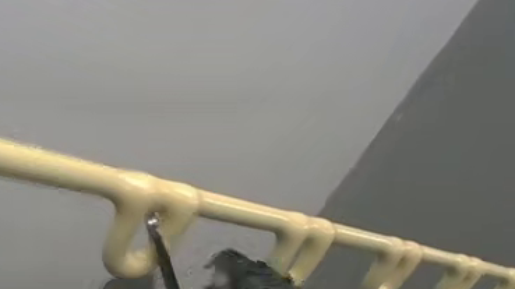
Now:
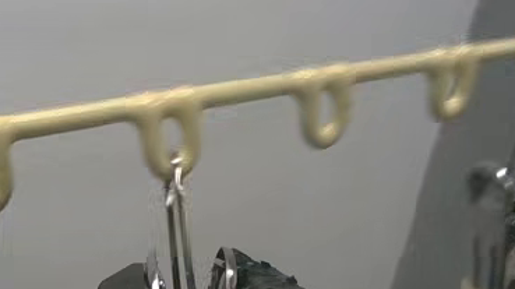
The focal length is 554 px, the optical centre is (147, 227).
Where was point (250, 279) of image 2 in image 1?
on the gripper
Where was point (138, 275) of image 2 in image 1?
on the gripper
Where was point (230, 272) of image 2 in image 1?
on the gripper
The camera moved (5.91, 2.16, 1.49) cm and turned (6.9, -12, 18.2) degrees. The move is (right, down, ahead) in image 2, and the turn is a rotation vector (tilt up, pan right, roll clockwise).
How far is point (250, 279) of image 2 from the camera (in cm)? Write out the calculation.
In image 1: it moves with the camera, so can't triangulate
Depth by eye ≈ 8.9 cm
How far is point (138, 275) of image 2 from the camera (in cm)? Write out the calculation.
In image 1: it moves with the camera, so can't triangulate
Depth by eye ≈ 9.3 cm
